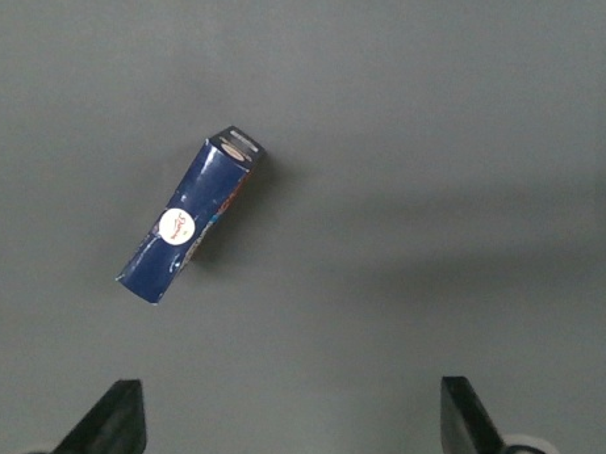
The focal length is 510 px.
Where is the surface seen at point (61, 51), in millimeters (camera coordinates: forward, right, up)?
(483, -227, 165)

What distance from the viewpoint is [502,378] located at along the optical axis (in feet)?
1.911

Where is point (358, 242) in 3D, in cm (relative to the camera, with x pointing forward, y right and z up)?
(53.7, 5.9, -1.6)

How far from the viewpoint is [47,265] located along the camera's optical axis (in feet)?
1.817

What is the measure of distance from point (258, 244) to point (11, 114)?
0.272 meters

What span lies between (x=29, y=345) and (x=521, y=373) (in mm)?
559

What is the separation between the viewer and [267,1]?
0.465 m

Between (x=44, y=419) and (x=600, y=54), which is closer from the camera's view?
(x=600, y=54)

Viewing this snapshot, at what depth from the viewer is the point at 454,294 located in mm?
553

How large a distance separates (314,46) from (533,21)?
20.5 cm

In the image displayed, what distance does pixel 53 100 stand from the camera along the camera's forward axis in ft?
1.631

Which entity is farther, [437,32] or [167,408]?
[167,408]

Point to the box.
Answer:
(193, 215)

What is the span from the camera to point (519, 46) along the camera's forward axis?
0.466 metres

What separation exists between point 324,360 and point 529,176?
0.300 meters

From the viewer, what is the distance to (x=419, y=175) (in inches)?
19.99

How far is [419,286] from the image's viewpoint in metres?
0.551
